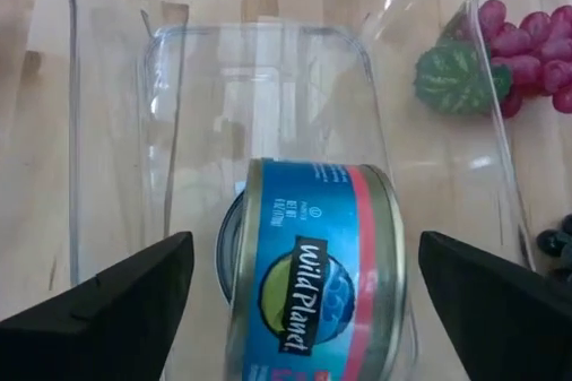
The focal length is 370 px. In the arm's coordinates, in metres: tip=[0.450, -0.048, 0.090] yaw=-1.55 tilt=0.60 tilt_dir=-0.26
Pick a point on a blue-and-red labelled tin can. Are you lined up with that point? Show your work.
Blue-and-red labelled tin can: at (320, 286)
Where the gripper would land if lowered vertically: (310, 244)
Offset right in the picture ≈ -0.001 m
Offset up in the picture ≈ -0.011 m
Picture right, in the arm's axes = (cos(yaw), sin(yaw)) = (cos(-1.55), sin(-1.55)) = (0.021, -1.000)
Picture up, in the arm's axes = (-sin(yaw), cos(yaw)) = (1.000, 0.021)
Move = offset right × picture right + offset up × picture up = -0.001 × (0.021, -1.000) + (-0.011) × (1.000, 0.021) = (-0.011, 0.001) m
Target = tip + move = (0.450, -0.048) + (-0.011, 0.001) = (0.439, -0.047) m
Distance to move = √((-0.011)² + 0.001²) = 0.011 m
Lined up (within 0.02 m)? 0.011 < 0.02, so yes
